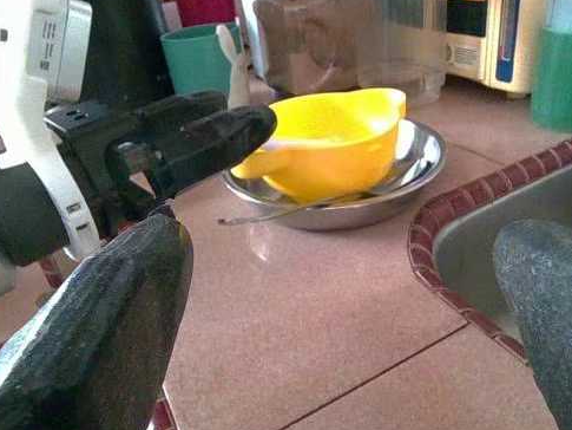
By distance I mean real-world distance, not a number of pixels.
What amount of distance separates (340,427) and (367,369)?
0.03m

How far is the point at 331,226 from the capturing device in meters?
0.31

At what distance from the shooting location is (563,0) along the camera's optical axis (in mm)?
348

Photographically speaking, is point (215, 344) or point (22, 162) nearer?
point (22, 162)

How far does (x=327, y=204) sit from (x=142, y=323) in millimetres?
225

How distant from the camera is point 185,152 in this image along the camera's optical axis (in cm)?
22.4

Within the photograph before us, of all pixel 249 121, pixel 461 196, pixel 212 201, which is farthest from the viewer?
pixel 212 201

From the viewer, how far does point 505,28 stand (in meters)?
0.41

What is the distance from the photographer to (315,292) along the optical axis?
10.39 inches

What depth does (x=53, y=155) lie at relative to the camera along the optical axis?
194mm

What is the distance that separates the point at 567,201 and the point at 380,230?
0.19 meters

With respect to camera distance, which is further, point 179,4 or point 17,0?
point 179,4

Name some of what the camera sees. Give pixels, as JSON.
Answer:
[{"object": "shallow round steel dish", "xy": [383, 187]}]

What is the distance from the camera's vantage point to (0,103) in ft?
0.60

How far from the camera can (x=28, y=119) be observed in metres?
0.18

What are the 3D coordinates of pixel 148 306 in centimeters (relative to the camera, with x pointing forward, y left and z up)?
(7.6, 2.2, -1.4)

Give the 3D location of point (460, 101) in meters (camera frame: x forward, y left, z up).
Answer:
(0.481, -0.180, 0.118)

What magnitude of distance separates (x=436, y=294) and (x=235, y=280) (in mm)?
116
